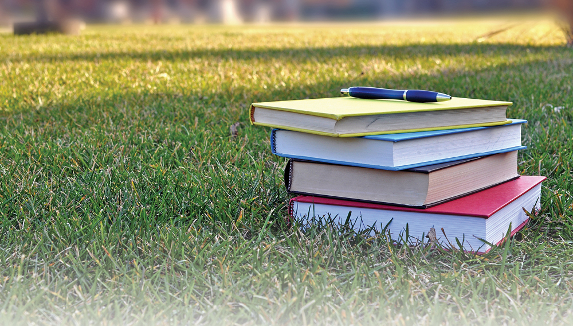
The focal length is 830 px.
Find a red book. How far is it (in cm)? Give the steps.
Position in the image: (445, 215)
Edge pixels: (292, 217), (540, 206)
Size in pixels = √((540 − 292)² + (217 − 206)²) = 248 px
Actual size ≈ 25.6 cm
Depth = focal length × actual size / size in pixels = 830 × 25.6 / 248 = 85.7 cm
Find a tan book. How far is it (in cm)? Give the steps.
Position in the image: (401, 181)
Edge pixels: (285, 183), (517, 176)
Size in pixels = √((517 − 285)² + (183 − 176)²) = 232 px
Actual size ≈ 24.7 cm
Depth = focal length × actual size / size in pixels = 830 × 24.7 / 232 = 88.4 cm
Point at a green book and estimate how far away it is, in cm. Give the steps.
Position in the image: (376, 115)
Edge pixels: (252, 117), (504, 115)
Size in pixels = √((504 − 252)² + (117 − 115)²) = 252 px
Actual size ≈ 26.8 cm
Depth = focal length × actual size / size in pixels = 830 × 26.8 / 252 = 88.3 cm
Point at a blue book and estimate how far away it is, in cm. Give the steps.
Position in the image: (399, 147)
Edge pixels: (272, 150), (525, 147)
Size in pixels = √((525 − 272)² + (150 − 147)²) = 253 px
Actual size ≈ 26.8 cm
Depth = focal length × actual size / size in pixels = 830 × 26.8 / 253 = 87.9 cm
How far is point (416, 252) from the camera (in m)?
0.83
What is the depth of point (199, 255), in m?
0.81
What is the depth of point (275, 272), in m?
0.79
